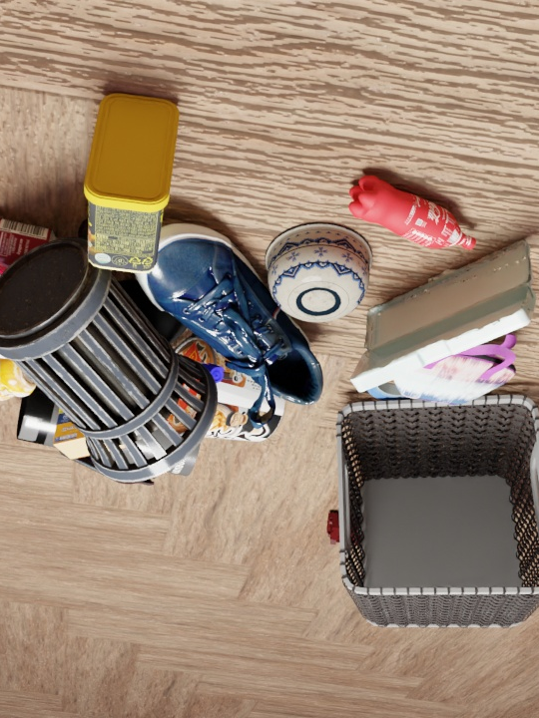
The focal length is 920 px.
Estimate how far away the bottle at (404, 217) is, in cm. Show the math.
Opposite edges: (349, 188), (475, 245)
Real size ≈ 13.6 cm
Size in the image = √((475 − 349)² + (245 − 188)²) = 138 px
Distance from the camera = focal length × real size ÷ size in the image = 920 × 13.6 ÷ 138 = 90.7 cm
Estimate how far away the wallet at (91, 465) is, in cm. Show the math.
Opposite edges: (78, 458), (151, 485)
Real size ≈ 11.1 cm
Size in the image = √((151 − 78)² + (485 − 458)²) = 78 px
Distance from the camera = focal length × real size ÷ size in the image = 920 × 11.1 ÷ 78 = 130.9 cm
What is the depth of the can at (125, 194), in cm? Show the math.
Opposite edges: (140, 95), (115, 270)
Real size ≈ 16.2 cm
Size in the image = √((140 − 115)² + (270 − 95)²) = 177 px
Distance from the camera = focal length × real size ÷ size in the image = 920 × 16.2 ÷ 177 = 84.2 cm
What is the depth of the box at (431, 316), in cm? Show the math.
Opposite edges: (350, 380), (534, 300)
Real size ≈ 20.9 cm
Size in the image = √((534 − 350)² + (380 − 300)²) = 201 px
Distance from the camera = focal length × real size ÷ size in the image = 920 × 20.9 ÷ 201 = 95.7 cm
